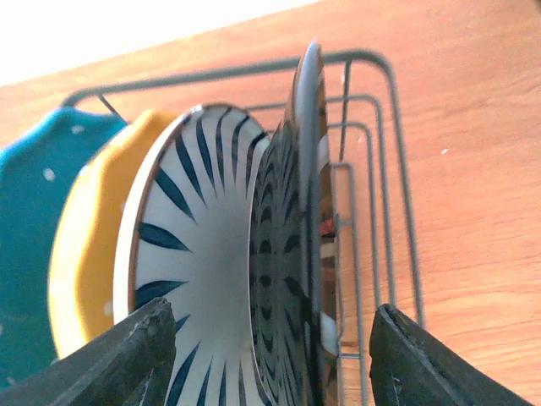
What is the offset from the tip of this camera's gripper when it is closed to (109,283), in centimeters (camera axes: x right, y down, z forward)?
(-6.6, 0.0, 3.6)

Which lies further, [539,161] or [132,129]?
[539,161]

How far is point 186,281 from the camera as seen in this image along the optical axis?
0.15m

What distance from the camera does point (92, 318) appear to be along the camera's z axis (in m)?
0.12

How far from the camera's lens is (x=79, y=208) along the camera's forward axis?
0.13 metres

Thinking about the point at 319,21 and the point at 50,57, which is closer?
the point at 319,21

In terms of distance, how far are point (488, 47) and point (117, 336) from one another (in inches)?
16.08

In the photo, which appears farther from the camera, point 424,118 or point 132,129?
point 424,118

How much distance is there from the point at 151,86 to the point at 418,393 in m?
0.25

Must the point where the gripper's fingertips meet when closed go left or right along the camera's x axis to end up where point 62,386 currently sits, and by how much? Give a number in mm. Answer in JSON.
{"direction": "left", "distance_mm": 34}

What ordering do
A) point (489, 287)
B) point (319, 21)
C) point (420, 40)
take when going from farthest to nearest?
1. point (319, 21)
2. point (420, 40)
3. point (489, 287)

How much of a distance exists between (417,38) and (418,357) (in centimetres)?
37.8

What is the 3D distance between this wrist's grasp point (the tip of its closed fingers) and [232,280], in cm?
10.0

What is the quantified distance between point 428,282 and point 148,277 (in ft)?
0.75

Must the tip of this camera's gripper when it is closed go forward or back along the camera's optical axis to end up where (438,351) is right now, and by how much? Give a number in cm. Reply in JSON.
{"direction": "back", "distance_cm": 3.1}

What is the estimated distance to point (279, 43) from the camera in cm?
39.5

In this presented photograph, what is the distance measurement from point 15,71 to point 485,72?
612mm

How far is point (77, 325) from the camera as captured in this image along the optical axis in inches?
4.85

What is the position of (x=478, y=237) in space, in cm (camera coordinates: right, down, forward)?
(17.1, 2.9, 27.0)

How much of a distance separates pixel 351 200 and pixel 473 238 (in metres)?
0.10

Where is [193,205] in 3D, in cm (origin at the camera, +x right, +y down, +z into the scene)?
(-3.7, 0.2, 16.2)

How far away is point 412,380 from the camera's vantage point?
0.07 metres

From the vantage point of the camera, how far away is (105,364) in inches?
2.30

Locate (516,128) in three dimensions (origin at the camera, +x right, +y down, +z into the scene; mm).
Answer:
(222, -66, 295)

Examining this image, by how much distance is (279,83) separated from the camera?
14.70 inches

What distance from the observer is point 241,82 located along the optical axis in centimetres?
38.6

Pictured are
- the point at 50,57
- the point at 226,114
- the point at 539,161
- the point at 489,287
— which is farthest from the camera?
the point at 50,57
